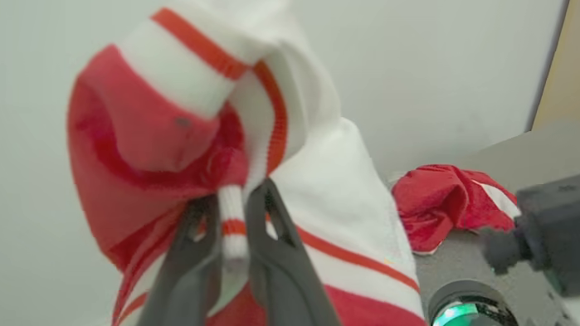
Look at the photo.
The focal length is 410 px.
Query: Which is closer to where the photo was taken from, point (275, 252) or point (7, 150)? Return JSON.
Result: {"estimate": "point (275, 252)"}
Query: i need the depth for point (415, 199)
(in centimetres) Return JSON.
Result: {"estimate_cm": 56.8}
Query: Point (353, 217) closer than 20 centimetres to the lens? Return JSON.
Result: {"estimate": true}
